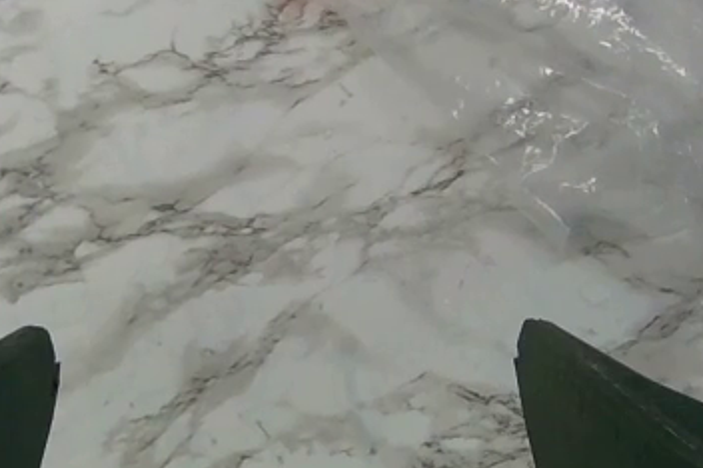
Operator: From the jaws, how far left or right is the bag at 610,21, in millimetres? Return JSON. Positive means right.
Robot: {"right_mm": 177}
Operator: How far forward, along the gripper's axis, is the bag at 610,21 from the tips of the jaws, in millimetres? Return JSON.
Robot: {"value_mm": 300}
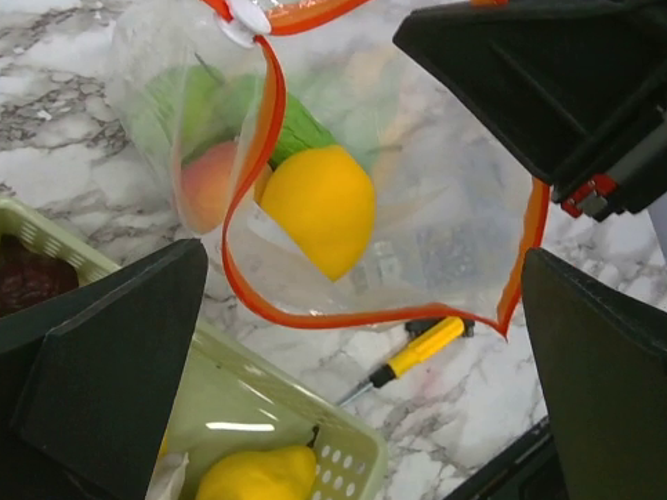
Operator: From the jaws, how far left or right is the yellow lemon at 319,196, in millimetres? Return JSON. Count right as positive.
Robot: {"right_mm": -27}
Operator: How far forward, along the gripper's axis, is the yellow lemon at 319,196 from the tips of the jaws, in millimetres? Return JSON.
Robot: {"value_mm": 106}
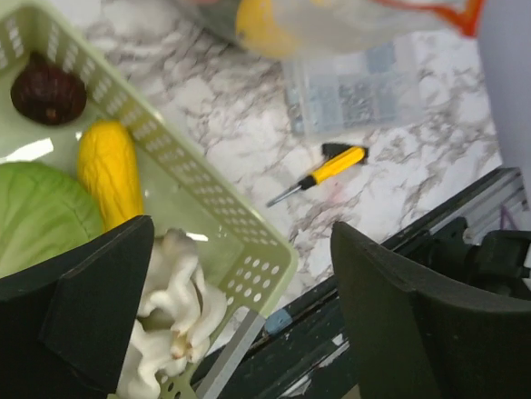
Operator: From the jaws, how far left or right is the dark purple fruit at 48,94, in millimetres? Return JSON. Positive means right.
Robot: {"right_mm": -144}
Operator: How far forward, along the gripper's axis, is the dark purple fruit at 48,94 from the tips of the jaws, in millimetres? Return JSON.
Robot: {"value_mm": 135}
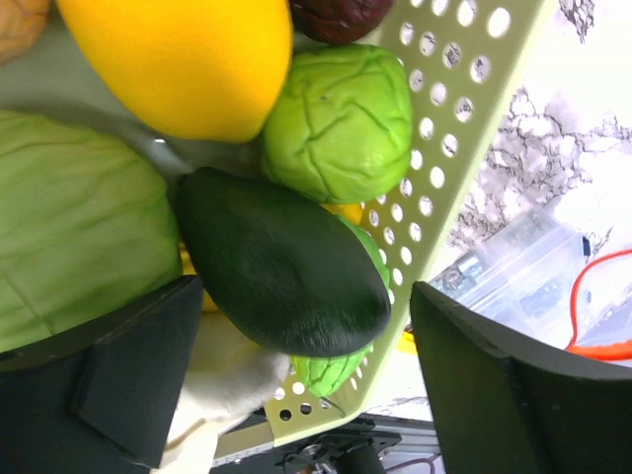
Operator: From the jaws, how far left or right is the orange fruit at 196,66, in millimetres? Return JSON. Use signs: + is right.
Robot: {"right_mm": -29}
Operator: How far forward, along the gripper's axis, is the orange fruit at 196,66 from the tips of the jaws, in millimetres? Return JSON.
Robot: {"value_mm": 28}
